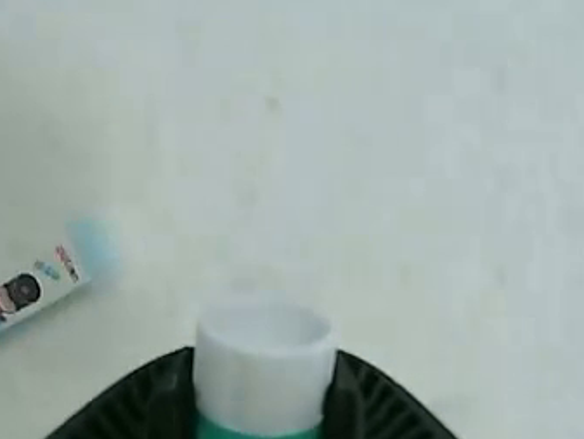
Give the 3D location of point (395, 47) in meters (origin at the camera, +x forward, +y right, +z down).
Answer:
(0.252, 0.033, -0.054)

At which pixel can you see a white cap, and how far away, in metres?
(260, 360), 0.113 metres

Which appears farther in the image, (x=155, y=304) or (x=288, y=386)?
(x=155, y=304)

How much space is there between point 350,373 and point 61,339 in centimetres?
15.8

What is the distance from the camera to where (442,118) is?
252mm

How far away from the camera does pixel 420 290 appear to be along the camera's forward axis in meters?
0.254

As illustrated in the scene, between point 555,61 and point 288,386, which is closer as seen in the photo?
point 288,386

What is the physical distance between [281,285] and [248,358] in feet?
0.459

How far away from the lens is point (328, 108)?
25.4 cm

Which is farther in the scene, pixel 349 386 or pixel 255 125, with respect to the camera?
pixel 255 125

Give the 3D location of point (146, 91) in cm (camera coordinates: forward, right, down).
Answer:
(25.4, -4.7, -4.1)

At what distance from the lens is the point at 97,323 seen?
25.5 cm

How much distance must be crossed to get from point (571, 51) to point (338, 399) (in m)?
0.171

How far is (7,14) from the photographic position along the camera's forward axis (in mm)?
254

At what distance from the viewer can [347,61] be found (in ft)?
0.831

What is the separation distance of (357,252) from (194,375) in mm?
138

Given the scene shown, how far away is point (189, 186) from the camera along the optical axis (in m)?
0.254

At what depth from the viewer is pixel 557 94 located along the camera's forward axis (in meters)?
0.249
